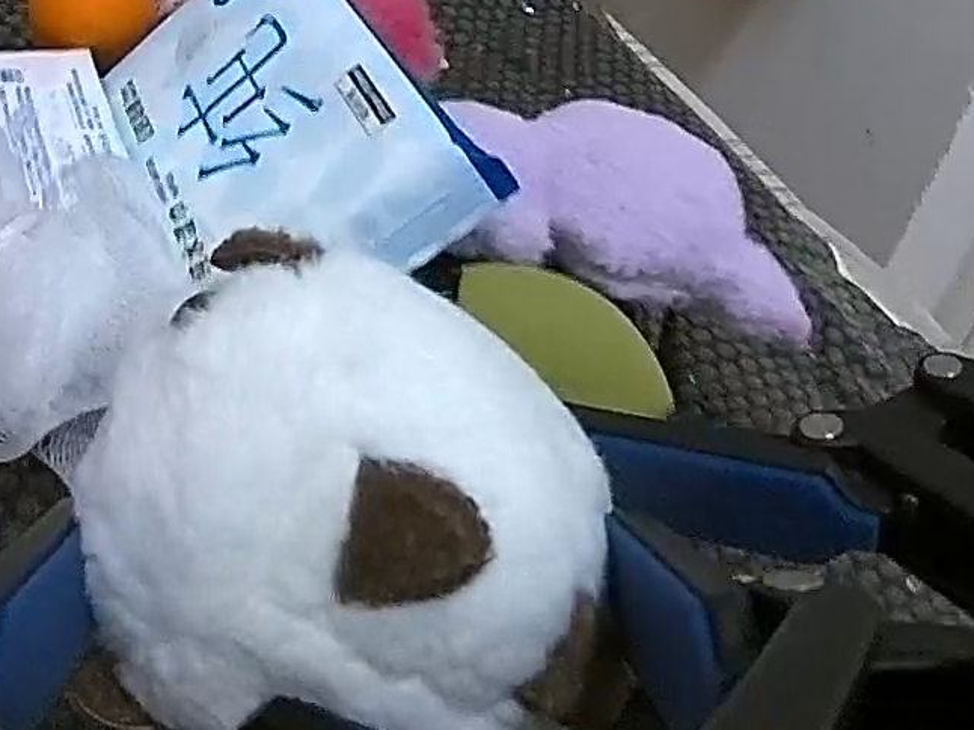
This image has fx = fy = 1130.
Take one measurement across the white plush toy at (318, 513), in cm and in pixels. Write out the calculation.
True size ≈ 6.7 cm
Opposite edges: (81, 526), (611, 498)
Apparent size = √((611 − 81)² + (526 − 498)²) = 531 px
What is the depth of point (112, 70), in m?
0.334
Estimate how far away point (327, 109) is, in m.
0.266
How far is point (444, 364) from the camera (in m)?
0.138
